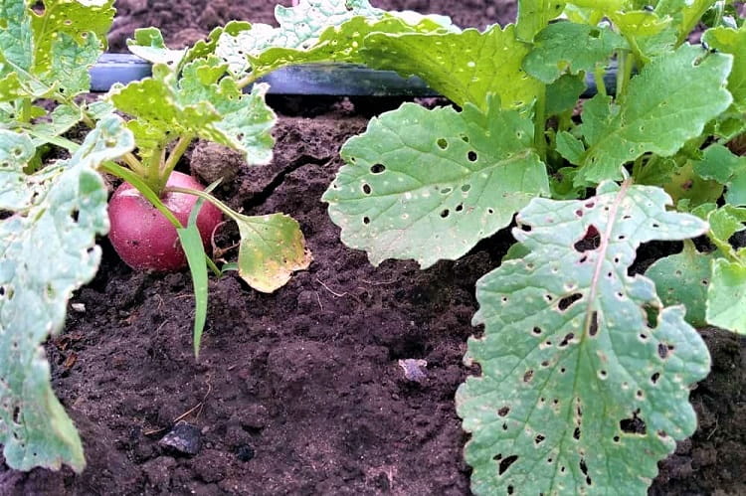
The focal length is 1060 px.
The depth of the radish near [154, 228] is 334 mm.
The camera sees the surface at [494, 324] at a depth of 282 mm.
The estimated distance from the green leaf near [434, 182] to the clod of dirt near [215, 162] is 88 mm.
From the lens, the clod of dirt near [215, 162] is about 365 mm away.
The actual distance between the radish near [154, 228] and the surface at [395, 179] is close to 80 mm.
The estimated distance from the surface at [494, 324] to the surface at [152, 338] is 108 mm.
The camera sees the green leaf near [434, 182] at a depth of 317 mm.
